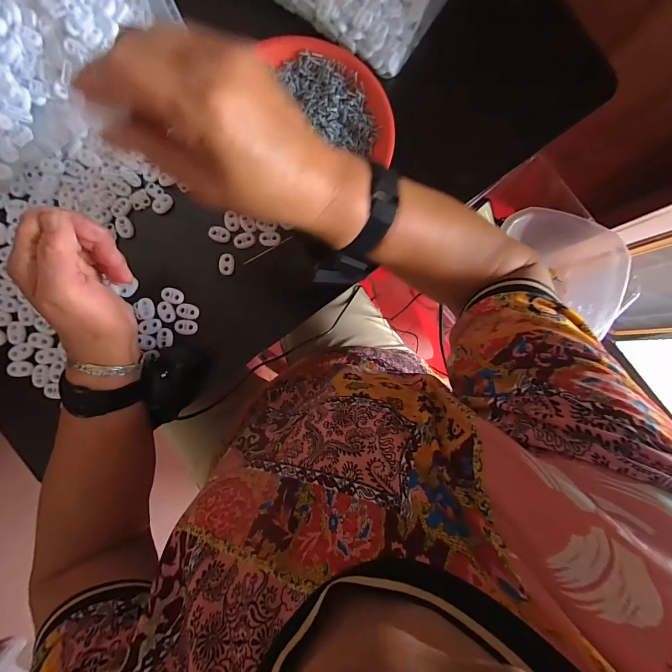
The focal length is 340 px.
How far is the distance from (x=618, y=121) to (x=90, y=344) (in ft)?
2.433

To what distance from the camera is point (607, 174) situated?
1.841 feet

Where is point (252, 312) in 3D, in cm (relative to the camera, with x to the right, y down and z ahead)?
(-9.6, -2.7, 39.6)

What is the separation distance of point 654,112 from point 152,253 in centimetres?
70.0

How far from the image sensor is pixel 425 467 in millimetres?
230

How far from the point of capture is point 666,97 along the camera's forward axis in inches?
18.52

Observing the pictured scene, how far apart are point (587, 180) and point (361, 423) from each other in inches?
24.05

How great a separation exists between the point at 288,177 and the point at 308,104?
24.5 centimetres

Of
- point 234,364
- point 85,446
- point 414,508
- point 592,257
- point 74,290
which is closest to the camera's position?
point 414,508

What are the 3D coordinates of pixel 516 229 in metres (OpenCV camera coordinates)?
(0.303, -0.180, 0.575)

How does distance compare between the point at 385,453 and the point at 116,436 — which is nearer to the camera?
the point at 385,453

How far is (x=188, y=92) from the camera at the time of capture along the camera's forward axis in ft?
0.491

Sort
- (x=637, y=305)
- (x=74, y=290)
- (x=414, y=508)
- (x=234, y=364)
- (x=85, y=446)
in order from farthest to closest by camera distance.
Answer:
(x=637, y=305)
(x=234, y=364)
(x=85, y=446)
(x=74, y=290)
(x=414, y=508)

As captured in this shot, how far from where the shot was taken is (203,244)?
0.364m

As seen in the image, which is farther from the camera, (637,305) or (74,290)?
(637,305)

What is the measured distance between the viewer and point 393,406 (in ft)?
0.924

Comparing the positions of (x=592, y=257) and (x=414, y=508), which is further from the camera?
(x=592, y=257)

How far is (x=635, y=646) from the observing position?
0.428 feet

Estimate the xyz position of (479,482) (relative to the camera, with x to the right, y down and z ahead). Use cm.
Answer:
(8.4, 8.5, 19.9)

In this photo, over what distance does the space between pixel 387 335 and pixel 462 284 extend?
0.279 metres

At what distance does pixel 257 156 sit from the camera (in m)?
0.173

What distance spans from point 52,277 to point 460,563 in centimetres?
30.1

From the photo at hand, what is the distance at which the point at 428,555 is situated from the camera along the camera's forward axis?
0.607 feet
